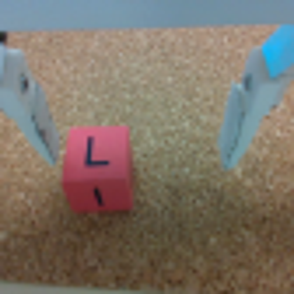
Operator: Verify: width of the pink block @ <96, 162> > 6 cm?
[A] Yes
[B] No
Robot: B
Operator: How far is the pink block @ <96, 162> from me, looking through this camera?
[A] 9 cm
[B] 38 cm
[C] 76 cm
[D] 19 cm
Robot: D
